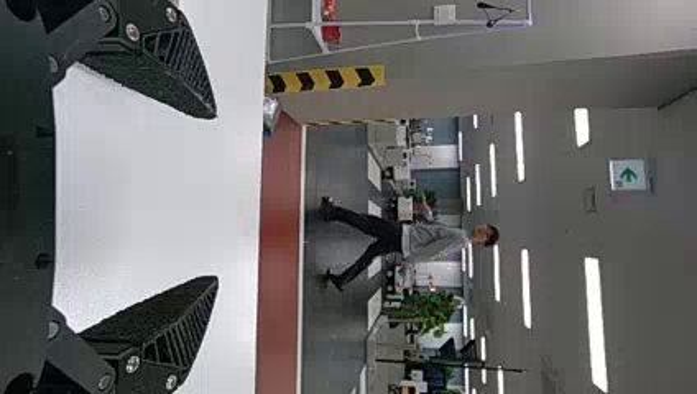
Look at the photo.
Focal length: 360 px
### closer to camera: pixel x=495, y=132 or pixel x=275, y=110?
Pixel x=275, y=110.

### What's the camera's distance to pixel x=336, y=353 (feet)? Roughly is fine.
14 feet.

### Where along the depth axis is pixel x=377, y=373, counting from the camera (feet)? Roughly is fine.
23 feet.

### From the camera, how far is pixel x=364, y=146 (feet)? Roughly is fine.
22 feet.

